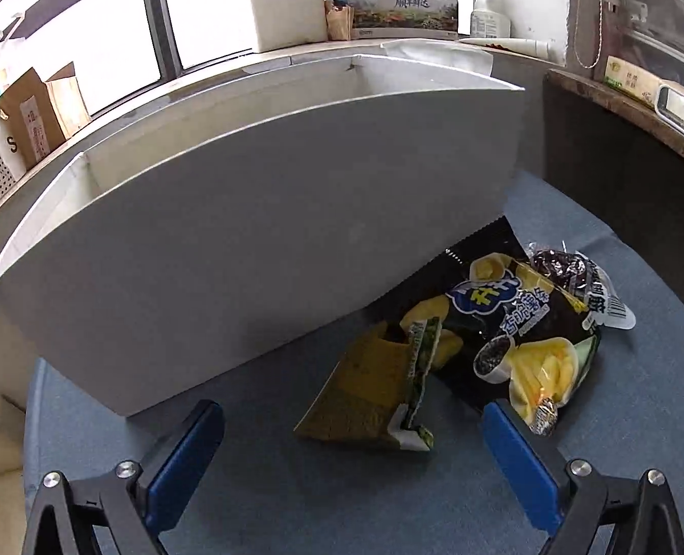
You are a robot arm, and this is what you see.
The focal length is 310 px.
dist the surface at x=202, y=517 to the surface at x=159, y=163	15.4 centimetres.
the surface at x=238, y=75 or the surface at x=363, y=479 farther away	The surface at x=238, y=75.
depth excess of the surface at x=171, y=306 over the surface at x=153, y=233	2.2 centimetres.
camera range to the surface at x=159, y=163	8.6 centimetres.
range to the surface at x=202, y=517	10.7 centimetres.
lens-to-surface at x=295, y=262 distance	13.9 centimetres.
